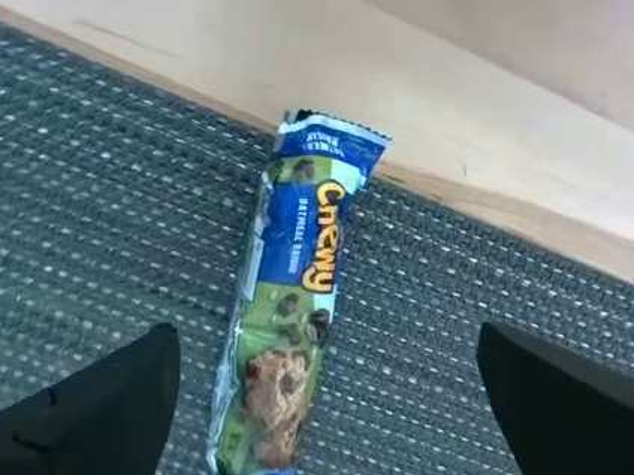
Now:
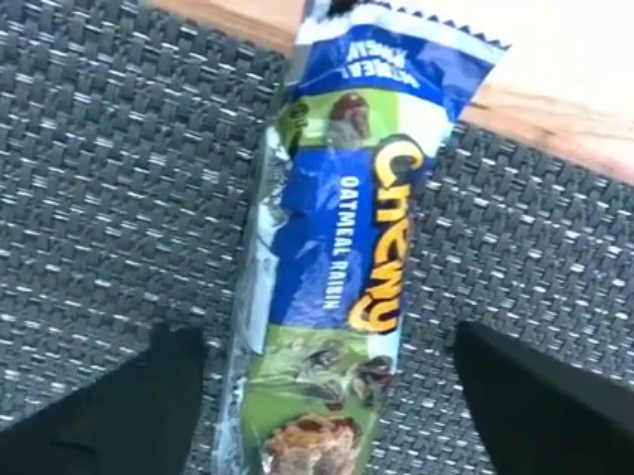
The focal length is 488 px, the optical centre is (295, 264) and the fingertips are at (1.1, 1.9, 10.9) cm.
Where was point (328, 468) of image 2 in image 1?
[288, 383]
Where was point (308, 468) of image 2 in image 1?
[276, 383]
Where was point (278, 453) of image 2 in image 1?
[258, 370]
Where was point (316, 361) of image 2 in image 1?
[283, 309]
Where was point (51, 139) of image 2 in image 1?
[137, 175]
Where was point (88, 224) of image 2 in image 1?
[152, 228]
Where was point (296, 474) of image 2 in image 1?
[269, 386]
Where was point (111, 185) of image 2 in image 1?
[168, 204]
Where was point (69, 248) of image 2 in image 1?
[138, 242]
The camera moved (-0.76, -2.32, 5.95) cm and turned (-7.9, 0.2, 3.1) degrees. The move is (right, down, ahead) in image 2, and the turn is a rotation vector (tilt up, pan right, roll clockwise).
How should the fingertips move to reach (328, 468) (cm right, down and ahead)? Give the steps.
In image 1: (288, 383)
Lens distortion: small
Corrected for the turn = (288, 383) rotated by (7.9, -0.2, -3.1) degrees = (291, 314)
Shift in y = 314 - 468 = -154 px
Pixels from centre = 314 - 264 = 50 px
Depth = (focal length · move down - pixels from centre · move ahead) / shift = (488 · (-2.32) - 50 · 5.95) / (-154) = (-1132.16 - 297.5) / (-154) = -1429.66 / (-154) = 9.3 cm
Right of the camera = (x - centre x) · depth / focal length = (328 - 295) · 9.3 / 488 = 0.6 cm
Down from the camera = (y - centre y) · depth / focal length = (468 - 264) · 9.3 / 488 = 3.9 cm
Offset = (right, down, depth) - fingertips = (0.6, 3.9, 9.3) - (1.1, 1.9, 10.9) = (-0.5, 2.0, -1.6) cm
Between the fingers? maybe
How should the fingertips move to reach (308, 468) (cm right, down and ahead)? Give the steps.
In image 1: (276, 383)
Lens distortion: small
Corrected for the turn = (276, 383) rotated by (7.9, -0.2, -3.1) degrees = (279, 315)
Shift in y = 315 - 468 = -153 px
Pixels from centre = 315 - 264 = 51 px
Depth = (focal length · move down - pixels from centre · move ahead) / shift = (488 · (-2.32) - 51 · 5.95) / (-153) = (-1132.16 - 303.45) / (-153) = -1435.61 / (-153) = 9.4 cm
Right of the camera = (x - centre x) · depth / focal length = (308 - 295) · 9.4 / 488 = 0.3 cm
Down from the camera = (y - centre y) · depth / focal length = (468 - 264) · 9.4 / 488 = 3.9 cm
Offset = (right, down, depth) - fingertips = (0.3, 3.9, 9.4) - (1.1, 1.9, 10.9) = (-0.8, 2.0, -1.5) cm
Between the fingers? maybe
